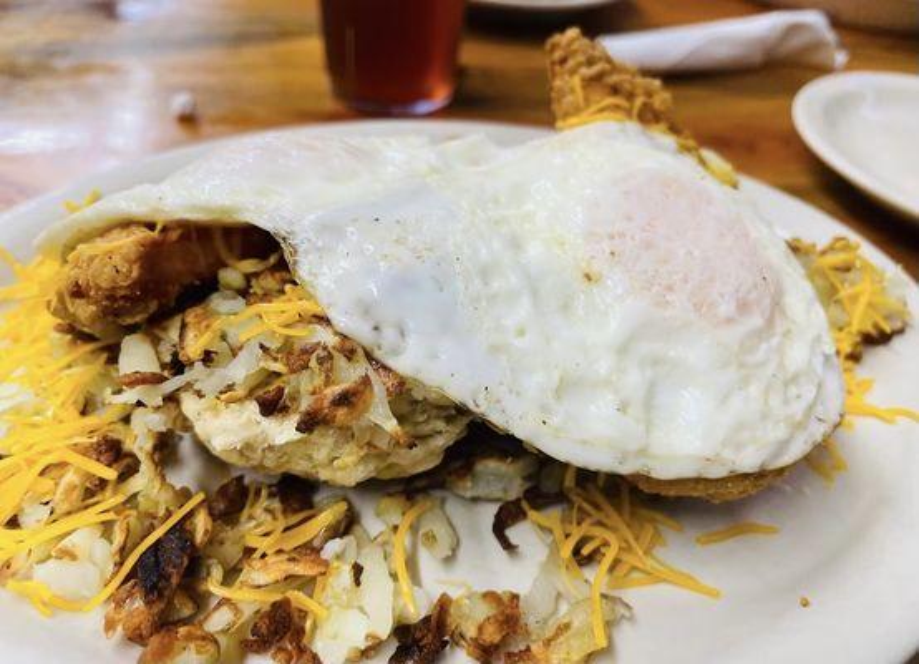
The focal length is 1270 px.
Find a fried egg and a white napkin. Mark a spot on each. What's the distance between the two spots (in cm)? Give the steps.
Fried egg: pixel (543, 289), depth ≈ 27.0 cm
White napkin: pixel (734, 43), depth ≈ 49.7 cm
Gap across the image ≈ 13.7 cm
Depth gap = 49.7 − 27.0 = 22.7 cm
Straight-line distance = √(gap across the image² + depth gap²) = √(13.7² + 22.7²) = 26.5 cm
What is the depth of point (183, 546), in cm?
26.1
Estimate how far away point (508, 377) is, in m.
0.26
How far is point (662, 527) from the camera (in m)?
0.28
